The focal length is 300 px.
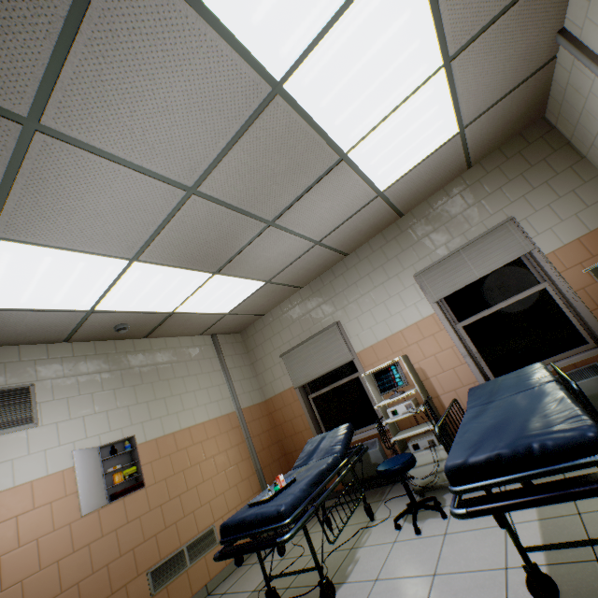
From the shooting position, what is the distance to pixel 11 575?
2521 mm

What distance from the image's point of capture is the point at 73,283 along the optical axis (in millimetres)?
2828

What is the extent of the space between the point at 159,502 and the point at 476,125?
5598mm

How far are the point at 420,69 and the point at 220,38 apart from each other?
156cm

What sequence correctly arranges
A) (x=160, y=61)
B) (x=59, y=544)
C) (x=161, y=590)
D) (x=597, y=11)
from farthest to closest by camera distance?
(x=161, y=590) → (x=59, y=544) → (x=597, y=11) → (x=160, y=61)

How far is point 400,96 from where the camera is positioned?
2.44 meters

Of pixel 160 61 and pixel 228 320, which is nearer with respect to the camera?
pixel 160 61

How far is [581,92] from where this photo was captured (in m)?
2.77

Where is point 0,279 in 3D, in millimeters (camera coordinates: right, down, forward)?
(-2436, -156, 2439)

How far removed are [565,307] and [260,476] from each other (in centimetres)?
476

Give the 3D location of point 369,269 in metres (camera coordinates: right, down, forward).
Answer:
(1.11, -0.46, 4.69)

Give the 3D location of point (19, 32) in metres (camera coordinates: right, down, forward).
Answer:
(-1.21, -1.15, 1.29)

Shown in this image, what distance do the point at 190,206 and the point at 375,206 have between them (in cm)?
232

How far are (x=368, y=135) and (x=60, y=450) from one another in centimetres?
443

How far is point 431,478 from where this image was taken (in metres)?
3.39

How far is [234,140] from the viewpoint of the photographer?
7.19 ft

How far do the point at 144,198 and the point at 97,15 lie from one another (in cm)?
112

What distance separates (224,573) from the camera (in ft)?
12.1

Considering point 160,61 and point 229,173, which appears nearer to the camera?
point 160,61

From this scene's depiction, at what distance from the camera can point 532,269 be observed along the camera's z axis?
3.68 metres

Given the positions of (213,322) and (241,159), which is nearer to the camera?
(241,159)

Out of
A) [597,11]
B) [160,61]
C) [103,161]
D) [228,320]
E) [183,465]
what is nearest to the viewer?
[160,61]

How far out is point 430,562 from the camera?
7.64 feet
